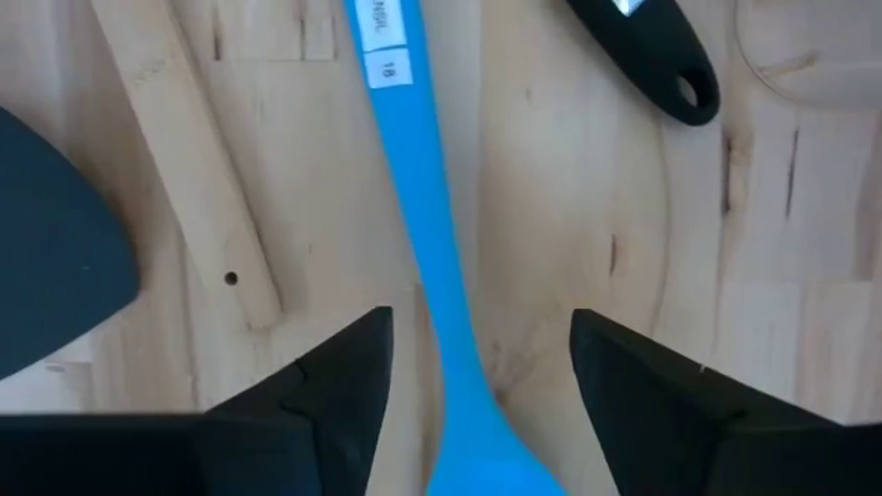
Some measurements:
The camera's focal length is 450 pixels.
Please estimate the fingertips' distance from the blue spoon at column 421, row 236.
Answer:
approx. 3.7 cm
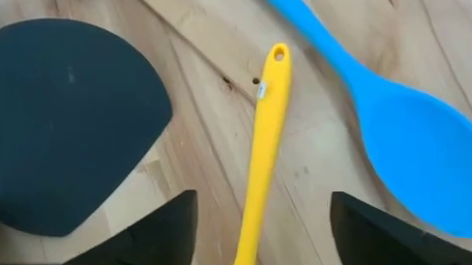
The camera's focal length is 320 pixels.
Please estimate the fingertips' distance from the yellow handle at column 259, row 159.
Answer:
approx. 6.5 cm
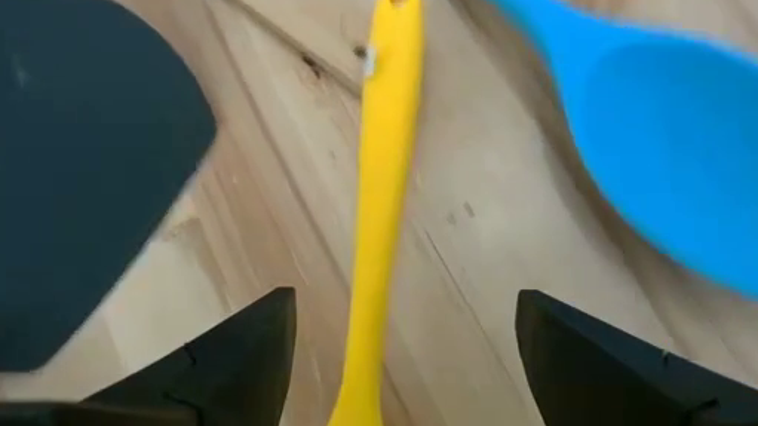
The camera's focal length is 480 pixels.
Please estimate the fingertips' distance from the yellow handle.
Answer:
approx. 4.4 cm
